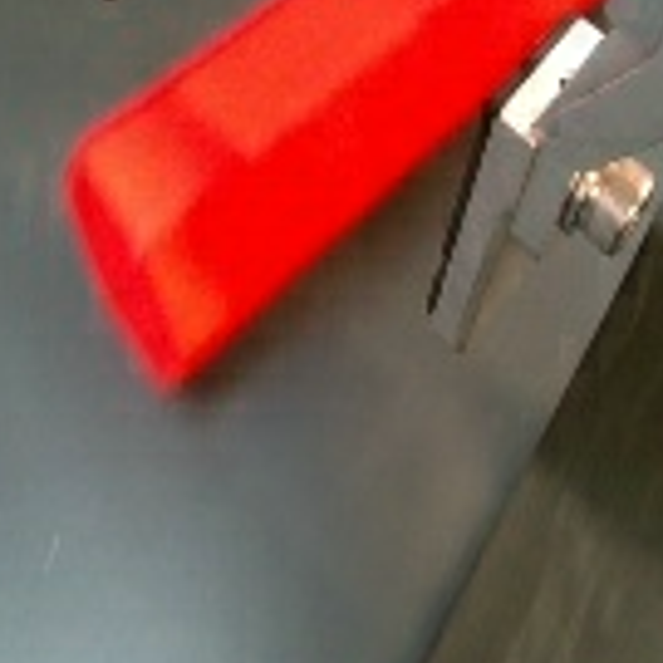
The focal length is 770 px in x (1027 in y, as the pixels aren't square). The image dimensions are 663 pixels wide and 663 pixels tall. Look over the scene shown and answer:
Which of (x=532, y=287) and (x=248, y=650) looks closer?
(x=248, y=650)

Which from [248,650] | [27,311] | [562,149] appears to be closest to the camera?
[562,149]

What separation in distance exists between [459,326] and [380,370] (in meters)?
0.028

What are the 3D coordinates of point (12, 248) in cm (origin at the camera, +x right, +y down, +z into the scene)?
(-7.1, -1.4, 16.4)

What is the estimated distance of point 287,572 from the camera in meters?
0.141

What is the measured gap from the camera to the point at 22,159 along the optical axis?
174 mm

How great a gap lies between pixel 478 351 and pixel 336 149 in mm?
45

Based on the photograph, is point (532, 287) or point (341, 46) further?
point (532, 287)

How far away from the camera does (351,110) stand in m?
0.145

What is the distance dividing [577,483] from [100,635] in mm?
86

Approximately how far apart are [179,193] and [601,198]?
0.065 m

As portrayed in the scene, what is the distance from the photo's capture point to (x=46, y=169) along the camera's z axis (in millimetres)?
174

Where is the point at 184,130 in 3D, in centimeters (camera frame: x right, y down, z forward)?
(-2.6, -2.7, 13.4)

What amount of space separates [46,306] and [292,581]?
68 mm

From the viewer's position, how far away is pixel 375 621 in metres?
0.139

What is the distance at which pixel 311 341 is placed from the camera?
0.528ft

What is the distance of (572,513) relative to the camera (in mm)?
143

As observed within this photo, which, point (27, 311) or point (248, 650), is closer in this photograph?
point (248, 650)

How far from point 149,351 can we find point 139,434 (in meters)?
0.013

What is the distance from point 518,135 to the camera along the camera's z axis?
4.21 inches

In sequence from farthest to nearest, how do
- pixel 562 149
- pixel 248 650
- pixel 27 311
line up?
pixel 27 311
pixel 248 650
pixel 562 149

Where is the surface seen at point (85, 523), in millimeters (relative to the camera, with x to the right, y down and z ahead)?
(-46, 27, 140)

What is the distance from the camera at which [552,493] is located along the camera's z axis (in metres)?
0.145
